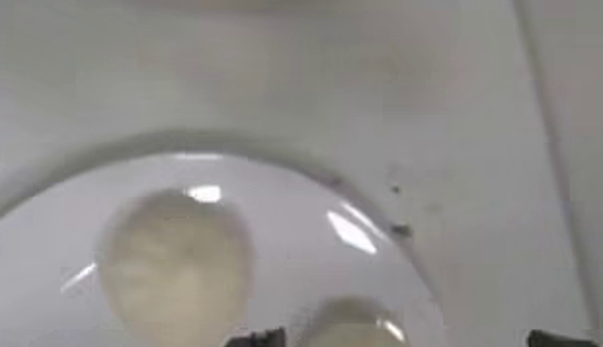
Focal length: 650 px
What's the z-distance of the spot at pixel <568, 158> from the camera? Roughly 502 mm from the viewpoint.
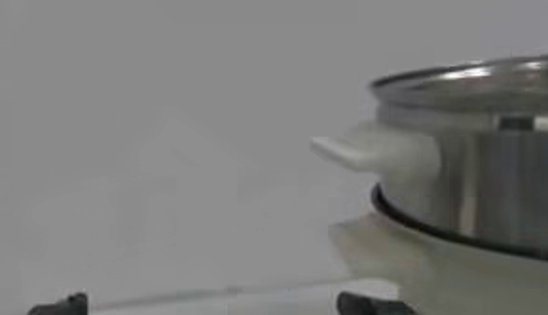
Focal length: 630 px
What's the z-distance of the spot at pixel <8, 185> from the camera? Roughly 613 mm from the viewpoint.
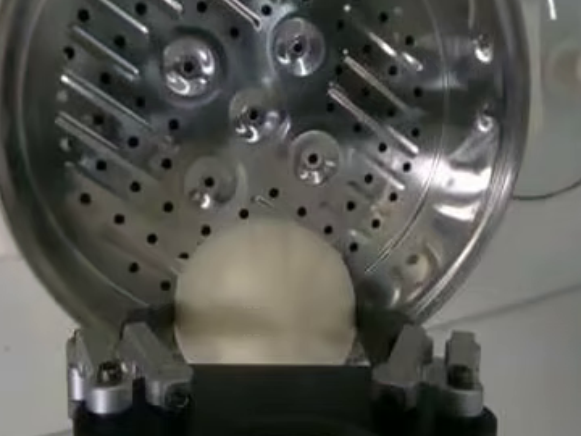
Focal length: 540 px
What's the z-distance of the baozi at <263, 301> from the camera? Roughly 232 mm from the viewpoint.
